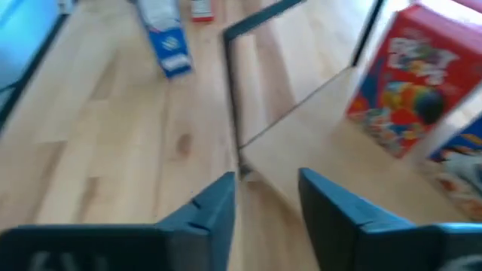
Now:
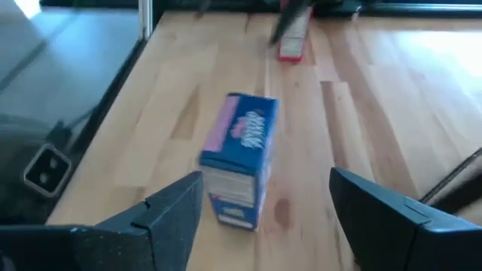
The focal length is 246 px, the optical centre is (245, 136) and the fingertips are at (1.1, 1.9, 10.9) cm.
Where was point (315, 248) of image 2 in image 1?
[208, 167]
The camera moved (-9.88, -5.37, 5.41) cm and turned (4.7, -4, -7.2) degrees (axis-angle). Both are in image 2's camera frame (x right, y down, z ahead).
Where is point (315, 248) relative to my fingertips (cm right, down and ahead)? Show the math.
In image 1: (208, 167)
Lens distortion: small
Without the rotation = (208, 167) rotated by (-4.7, 4, 7.2) degrees = (220, 183)
Parallax in x = 220 - 315 = -95 px
Pixels from centre = 220 - 245 = -25 px
Depth = (focal length * move right - pixels from centre * move ahead) / parallax = (246 * (-9.88) - (-25) * 5.41) / (-95) = (-2430.48 - (-135.25)) / (-95) = -2295.23 / (-95) = 24.2 cm
Right of the camera = (x - centre x) * depth / focal length = (315 - 245) * 24.2 / 246 = 6.9 cm
Down from the camera = (y - centre y) * depth / focal length = (248 - 136) * 24.2 / 246 = 11.0 cm
From the fingertips = (right, down, depth) - fingertips = (6.9, 11.0, 24.2) - (1.1, 1.9, 10.9) = (5.8, 9.1, 13.3) cm
Would the fingertips close on that exact spot? no
